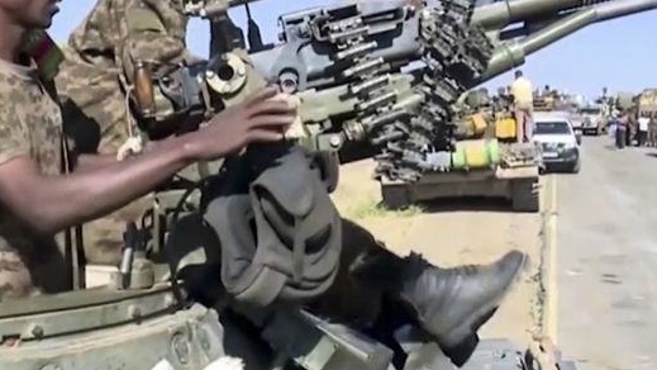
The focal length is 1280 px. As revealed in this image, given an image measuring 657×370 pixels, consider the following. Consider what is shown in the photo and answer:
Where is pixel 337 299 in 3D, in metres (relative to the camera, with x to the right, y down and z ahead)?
(0.03, 0.34, 3.86)

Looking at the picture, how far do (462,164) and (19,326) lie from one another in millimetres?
18667

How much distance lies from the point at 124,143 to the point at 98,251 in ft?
1.43

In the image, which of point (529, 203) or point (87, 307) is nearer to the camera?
point (87, 307)

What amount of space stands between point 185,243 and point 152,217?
0.37 m

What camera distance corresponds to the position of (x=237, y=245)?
3.12 metres

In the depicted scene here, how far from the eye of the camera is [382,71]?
368 centimetres

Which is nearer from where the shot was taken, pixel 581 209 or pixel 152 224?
pixel 152 224

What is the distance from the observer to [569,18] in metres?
5.11

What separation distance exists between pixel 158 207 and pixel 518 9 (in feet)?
5.54

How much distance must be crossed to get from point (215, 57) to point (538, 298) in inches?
329

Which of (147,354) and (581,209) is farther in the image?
(581,209)

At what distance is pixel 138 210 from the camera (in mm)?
3918

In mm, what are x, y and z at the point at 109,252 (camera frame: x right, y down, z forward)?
(-681, 211, 3965)

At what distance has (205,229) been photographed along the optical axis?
3.36 meters

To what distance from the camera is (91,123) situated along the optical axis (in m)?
4.01

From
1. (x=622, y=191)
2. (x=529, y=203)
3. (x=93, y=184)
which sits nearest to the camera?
(x=93, y=184)

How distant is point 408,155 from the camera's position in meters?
3.68

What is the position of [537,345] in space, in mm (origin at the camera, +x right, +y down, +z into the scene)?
(832, 638, 5215)

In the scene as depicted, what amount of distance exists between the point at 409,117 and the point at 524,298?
1112 centimetres

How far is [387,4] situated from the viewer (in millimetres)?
3719

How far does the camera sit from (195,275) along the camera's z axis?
11.1 ft

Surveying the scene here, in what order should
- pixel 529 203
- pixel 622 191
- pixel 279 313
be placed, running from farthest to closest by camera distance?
pixel 622 191, pixel 529 203, pixel 279 313
